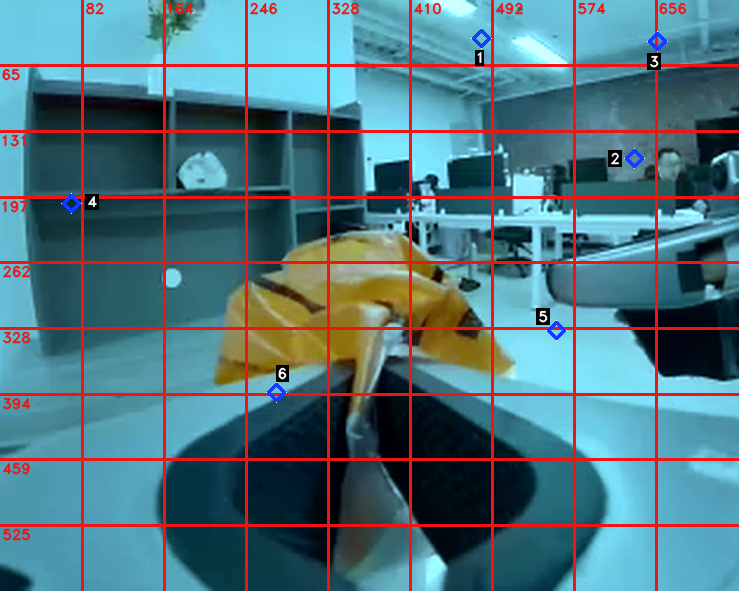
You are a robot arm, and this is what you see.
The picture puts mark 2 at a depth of 14.1 ft.
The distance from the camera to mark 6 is 0.3 ft.
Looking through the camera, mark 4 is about 2.2 ft away.
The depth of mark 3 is 10.5 ft.
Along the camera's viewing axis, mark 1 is 11.5 ft out.
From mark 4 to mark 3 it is 20.0 ft.
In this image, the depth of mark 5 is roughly 7.8 ft.
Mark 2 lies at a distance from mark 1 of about 9.5 ft.
